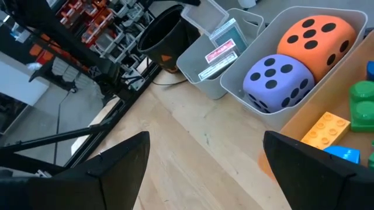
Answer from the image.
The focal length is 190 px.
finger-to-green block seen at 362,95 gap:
0.25 m
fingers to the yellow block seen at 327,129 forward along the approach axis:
0.13 m
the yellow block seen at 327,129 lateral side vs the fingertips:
Right
